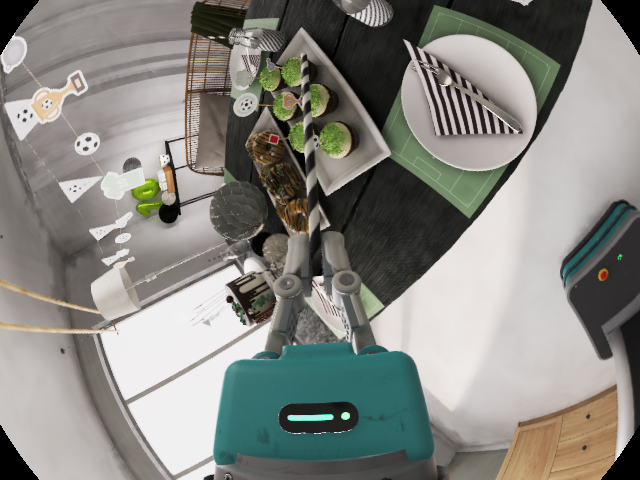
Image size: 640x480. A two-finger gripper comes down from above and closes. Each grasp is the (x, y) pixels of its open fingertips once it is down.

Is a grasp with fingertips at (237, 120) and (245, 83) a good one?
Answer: No

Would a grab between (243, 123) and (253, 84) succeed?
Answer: Yes

